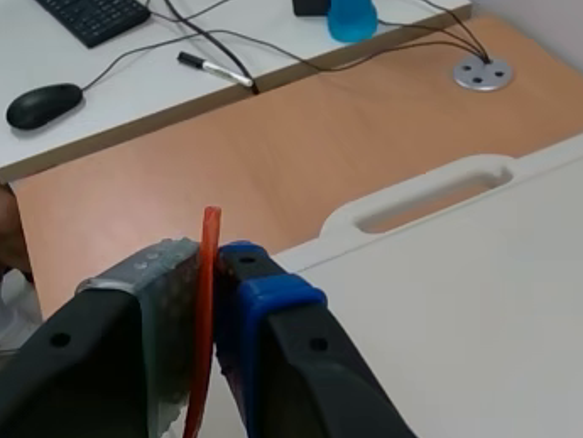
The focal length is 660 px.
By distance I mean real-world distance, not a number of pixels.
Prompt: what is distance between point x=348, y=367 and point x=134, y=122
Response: about 80.4 centimeters

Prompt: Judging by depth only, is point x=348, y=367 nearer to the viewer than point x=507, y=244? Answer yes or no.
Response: yes

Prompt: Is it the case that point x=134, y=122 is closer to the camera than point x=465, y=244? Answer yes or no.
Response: no

